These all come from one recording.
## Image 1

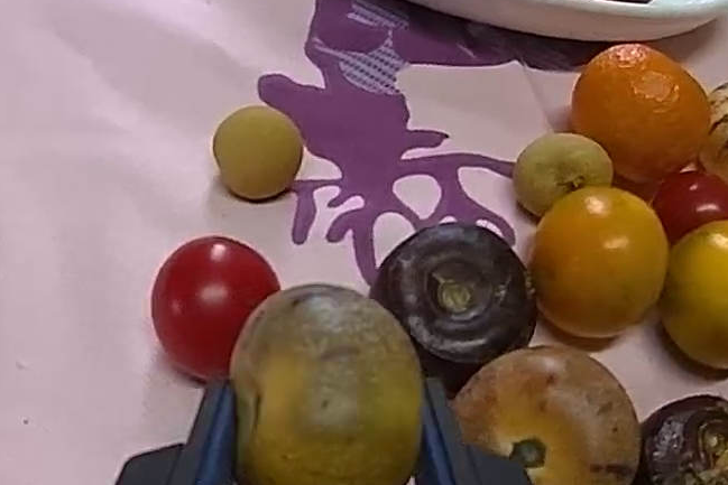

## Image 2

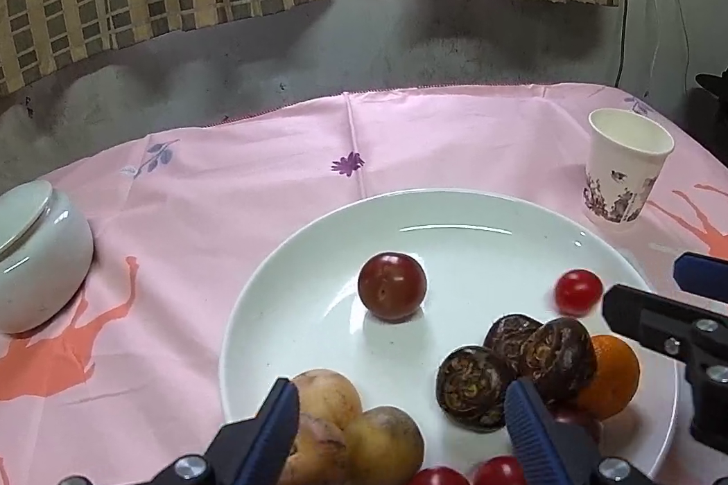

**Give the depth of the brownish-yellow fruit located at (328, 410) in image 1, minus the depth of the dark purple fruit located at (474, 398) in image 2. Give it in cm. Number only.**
-9.7

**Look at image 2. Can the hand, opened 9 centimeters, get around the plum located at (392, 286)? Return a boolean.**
True

